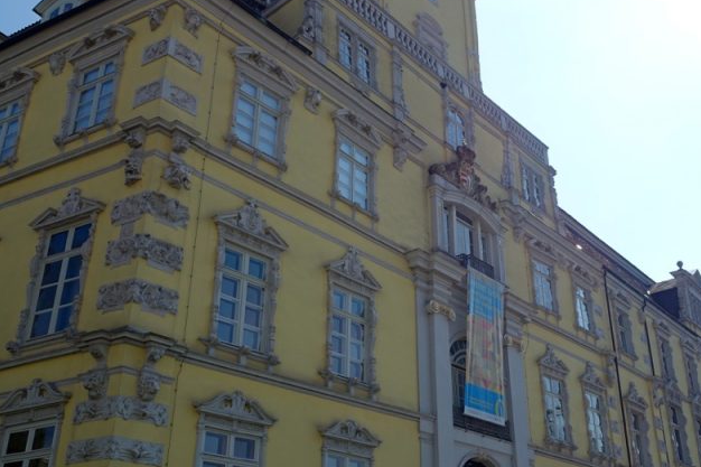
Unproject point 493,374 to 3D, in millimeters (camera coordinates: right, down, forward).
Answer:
(4567, 4510, 23964)

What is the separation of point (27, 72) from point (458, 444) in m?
15.7

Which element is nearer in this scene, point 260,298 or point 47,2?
point 260,298

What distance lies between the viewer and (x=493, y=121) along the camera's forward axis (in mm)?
31078

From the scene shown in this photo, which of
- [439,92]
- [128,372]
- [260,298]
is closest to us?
[128,372]

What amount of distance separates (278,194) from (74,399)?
6.89 m

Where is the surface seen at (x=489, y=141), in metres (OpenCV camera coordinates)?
(5.70, -3.75, 30.67)

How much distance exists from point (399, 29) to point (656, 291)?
26.6 m

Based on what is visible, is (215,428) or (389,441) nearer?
(215,428)

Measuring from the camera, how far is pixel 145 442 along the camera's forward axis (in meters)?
14.4

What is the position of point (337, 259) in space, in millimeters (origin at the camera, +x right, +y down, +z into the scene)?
(-316, 682, 20278)

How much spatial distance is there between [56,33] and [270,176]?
23.8ft

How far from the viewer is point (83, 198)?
17.4 metres

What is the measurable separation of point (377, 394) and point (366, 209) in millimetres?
5350

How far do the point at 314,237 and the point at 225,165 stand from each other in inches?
121

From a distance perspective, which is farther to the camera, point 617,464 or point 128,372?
point 617,464

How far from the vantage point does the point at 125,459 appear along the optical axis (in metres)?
14.0

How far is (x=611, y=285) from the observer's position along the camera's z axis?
3510cm

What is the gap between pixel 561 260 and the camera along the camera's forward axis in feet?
104

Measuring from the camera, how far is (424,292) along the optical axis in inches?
907

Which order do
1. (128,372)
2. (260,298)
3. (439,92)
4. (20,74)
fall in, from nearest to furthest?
(128,372)
(260,298)
(20,74)
(439,92)

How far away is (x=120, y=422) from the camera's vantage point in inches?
558

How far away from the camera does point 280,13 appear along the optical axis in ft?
80.0
